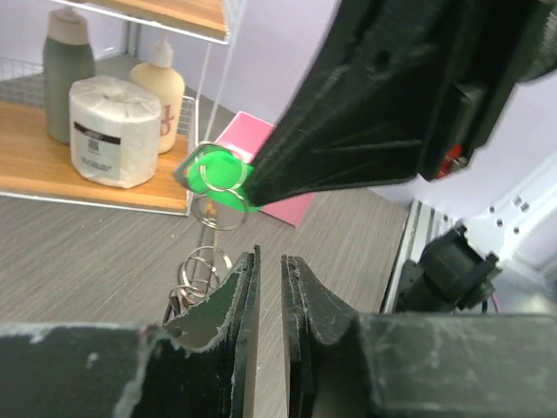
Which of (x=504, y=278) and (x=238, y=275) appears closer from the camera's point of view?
(x=238, y=275)

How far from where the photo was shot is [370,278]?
0.56 metres

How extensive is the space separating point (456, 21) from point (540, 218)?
364 mm

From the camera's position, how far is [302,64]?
28.74 inches

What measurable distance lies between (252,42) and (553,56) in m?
0.68

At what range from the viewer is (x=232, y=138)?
2.184 feet

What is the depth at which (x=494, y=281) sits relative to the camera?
25.94 inches

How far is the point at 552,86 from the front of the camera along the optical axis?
61.1 cm

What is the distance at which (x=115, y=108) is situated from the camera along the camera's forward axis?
44.7 cm

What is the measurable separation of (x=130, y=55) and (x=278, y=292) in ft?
2.21

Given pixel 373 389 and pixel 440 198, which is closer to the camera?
pixel 373 389

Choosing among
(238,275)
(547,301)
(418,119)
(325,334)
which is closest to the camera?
(325,334)

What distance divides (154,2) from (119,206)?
253mm

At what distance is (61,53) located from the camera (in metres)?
0.47

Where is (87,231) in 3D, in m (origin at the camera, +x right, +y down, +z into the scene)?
(-0.233, 0.027, 0.455)

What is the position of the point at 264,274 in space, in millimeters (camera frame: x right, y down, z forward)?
(-18, 87, 497)

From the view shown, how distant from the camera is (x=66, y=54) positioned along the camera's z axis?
1.532 ft

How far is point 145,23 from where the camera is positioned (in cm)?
36.4

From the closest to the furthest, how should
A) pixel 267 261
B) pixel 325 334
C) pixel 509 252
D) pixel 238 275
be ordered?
pixel 325 334
pixel 238 275
pixel 509 252
pixel 267 261

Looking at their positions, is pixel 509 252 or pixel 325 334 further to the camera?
pixel 509 252

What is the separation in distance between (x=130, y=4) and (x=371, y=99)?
31.0 cm

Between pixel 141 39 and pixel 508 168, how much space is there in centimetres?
82.1

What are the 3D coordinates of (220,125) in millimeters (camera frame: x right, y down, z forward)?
(-117, -166, 754)
